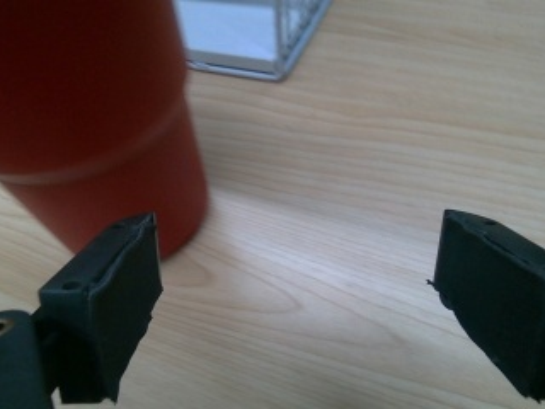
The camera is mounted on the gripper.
which of the point at (532, 104) and the point at (116, 142) does the camera see from farther away Of the two, the point at (532, 104) and the point at (116, 142), the farther is the point at (532, 104).
Which is nearer to us in this shot, the point at (99, 367) or the point at (184, 287)? Of the point at (99, 367) and the point at (184, 287), the one in front from the camera's view is the point at (99, 367).
I need the actual distance from the point at (184, 287) to the point at (223, 43), not the on-screen one. No need to be exact. The real-world distance between the point at (184, 287) and the point at (223, 43) is approximately 18 cm.
